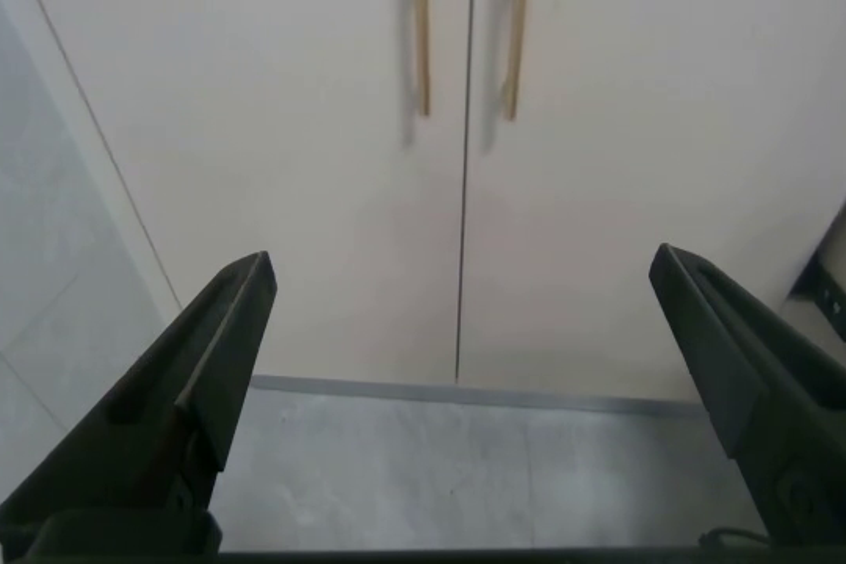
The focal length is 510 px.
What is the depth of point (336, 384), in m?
0.889
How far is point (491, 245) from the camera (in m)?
0.592
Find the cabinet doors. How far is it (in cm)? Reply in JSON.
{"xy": [586, 204], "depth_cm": 54.2}
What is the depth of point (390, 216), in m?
0.579
